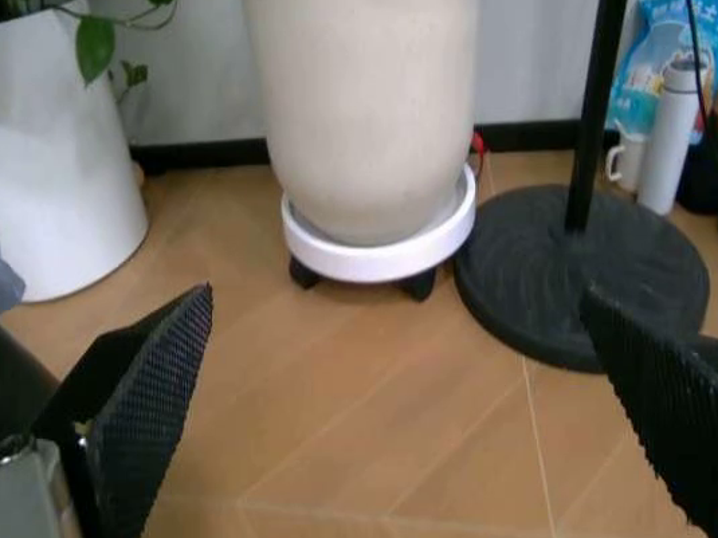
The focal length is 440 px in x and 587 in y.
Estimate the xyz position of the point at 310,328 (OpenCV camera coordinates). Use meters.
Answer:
(-0.089, 0.082, 0.801)

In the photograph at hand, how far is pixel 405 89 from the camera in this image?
0.635 m

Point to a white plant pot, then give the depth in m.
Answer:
(361, 87), 0.625 m

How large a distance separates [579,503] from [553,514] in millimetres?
36

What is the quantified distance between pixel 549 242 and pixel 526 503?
38.1cm

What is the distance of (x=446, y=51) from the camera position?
0.643 metres

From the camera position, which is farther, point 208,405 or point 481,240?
point 481,240

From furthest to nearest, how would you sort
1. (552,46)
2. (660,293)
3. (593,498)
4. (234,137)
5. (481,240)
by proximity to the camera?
(234,137) > (552,46) > (481,240) > (660,293) > (593,498)

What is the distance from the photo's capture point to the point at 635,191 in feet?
3.130

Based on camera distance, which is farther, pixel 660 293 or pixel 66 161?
pixel 66 161

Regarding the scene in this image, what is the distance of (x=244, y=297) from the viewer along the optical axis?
34.77 inches

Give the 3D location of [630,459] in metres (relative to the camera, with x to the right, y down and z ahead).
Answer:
(0.359, 0.189, 0.572)

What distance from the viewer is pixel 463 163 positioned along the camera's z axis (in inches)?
30.48

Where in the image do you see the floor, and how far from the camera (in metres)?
(368, 411), 0.664 metres

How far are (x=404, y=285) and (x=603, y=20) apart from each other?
0.443 meters

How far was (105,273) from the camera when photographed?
38.24 inches

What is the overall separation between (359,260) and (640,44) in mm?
743

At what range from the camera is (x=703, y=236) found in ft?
2.812

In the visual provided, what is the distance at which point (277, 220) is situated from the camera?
42.28 inches
